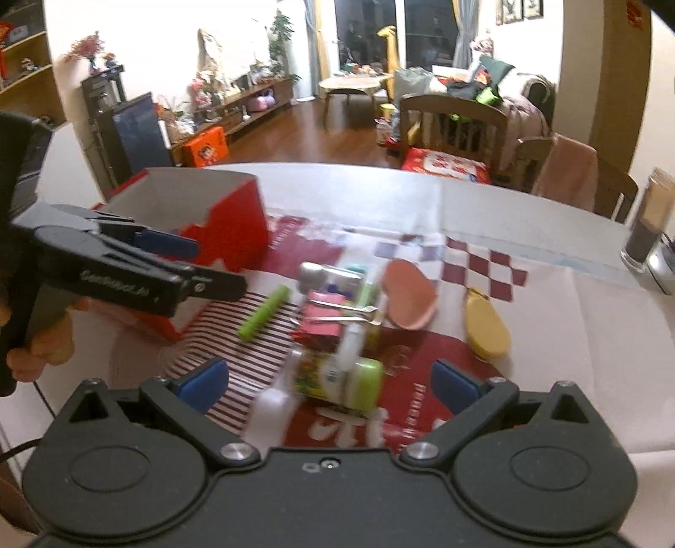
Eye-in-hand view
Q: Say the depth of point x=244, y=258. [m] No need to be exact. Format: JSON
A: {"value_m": 0.41}
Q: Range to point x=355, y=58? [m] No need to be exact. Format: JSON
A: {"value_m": 3.88}
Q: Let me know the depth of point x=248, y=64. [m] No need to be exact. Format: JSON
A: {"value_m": 3.08}
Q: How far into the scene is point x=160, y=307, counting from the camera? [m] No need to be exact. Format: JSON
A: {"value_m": 0.13}
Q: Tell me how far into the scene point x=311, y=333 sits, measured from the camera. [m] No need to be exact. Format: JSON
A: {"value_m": 0.26}
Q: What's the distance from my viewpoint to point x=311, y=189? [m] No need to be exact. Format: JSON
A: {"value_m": 0.55}
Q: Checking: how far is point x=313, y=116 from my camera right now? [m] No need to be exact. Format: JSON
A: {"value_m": 3.49}
